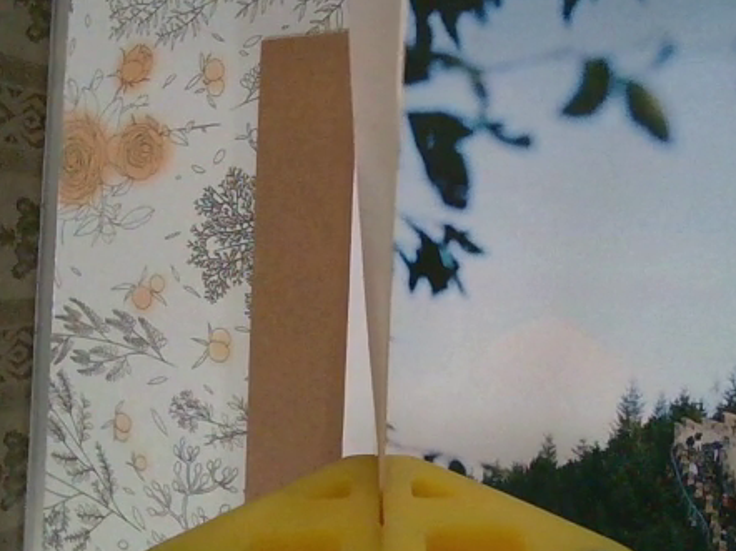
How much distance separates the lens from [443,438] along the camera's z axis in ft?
0.788

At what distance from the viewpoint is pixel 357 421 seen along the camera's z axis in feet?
0.835

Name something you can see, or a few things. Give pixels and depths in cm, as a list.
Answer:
- brown backing board (300, 267): 26.3 cm

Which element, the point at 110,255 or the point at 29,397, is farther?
the point at 29,397

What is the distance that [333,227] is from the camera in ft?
0.838

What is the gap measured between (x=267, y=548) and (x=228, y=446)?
0.218 metres

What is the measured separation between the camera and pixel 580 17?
21.5 centimetres

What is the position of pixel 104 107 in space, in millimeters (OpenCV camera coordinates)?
(-125, -80, 304)

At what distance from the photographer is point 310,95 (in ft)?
0.846

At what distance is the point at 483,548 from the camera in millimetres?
73

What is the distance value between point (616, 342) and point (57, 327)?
0.258 meters

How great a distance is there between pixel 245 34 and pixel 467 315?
15.0 centimetres

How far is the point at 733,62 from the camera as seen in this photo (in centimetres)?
19.7

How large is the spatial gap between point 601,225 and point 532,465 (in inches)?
3.39

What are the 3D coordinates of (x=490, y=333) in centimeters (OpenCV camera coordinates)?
(4.3, 2.1, 23.2)

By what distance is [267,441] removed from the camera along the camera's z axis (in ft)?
0.893

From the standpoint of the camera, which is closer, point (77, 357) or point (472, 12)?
point (472, 12)

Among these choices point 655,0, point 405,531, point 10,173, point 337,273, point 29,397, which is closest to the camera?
point 405,531
